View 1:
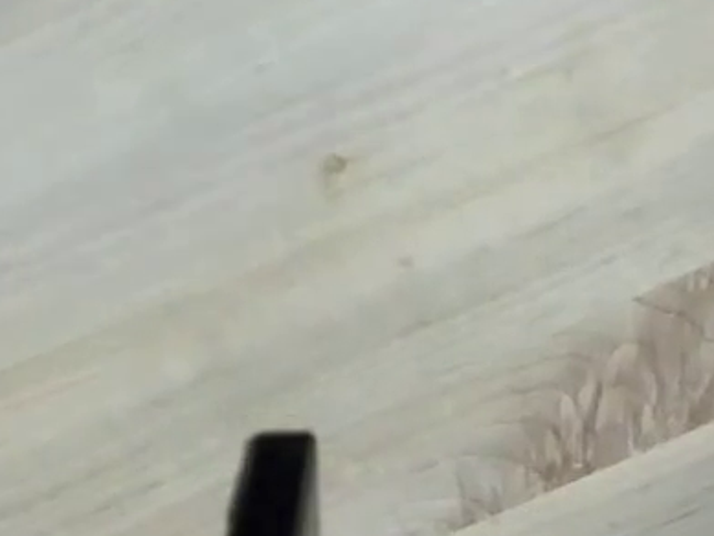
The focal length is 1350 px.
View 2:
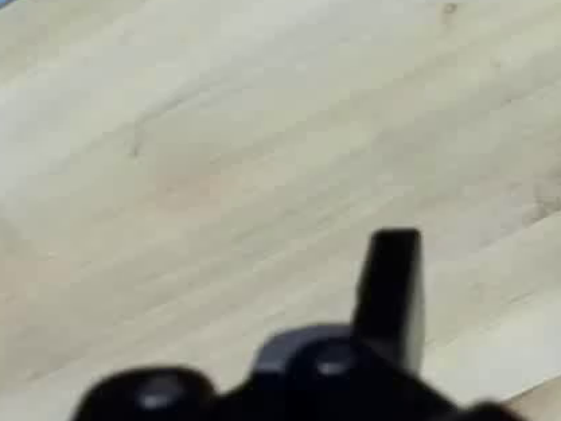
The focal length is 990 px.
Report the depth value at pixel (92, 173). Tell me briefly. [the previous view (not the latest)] It's 34.4 centimetres away.
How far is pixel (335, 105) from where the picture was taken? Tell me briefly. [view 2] The camera is 42.6 centimetres from pixel (335, 105).
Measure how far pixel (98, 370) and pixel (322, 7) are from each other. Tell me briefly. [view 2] About 21.7 centimetres.
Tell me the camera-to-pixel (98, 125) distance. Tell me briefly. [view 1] I'd say 34.1 centimetres.
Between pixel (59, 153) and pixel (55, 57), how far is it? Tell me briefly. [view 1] Close to 2.4 centimetres.
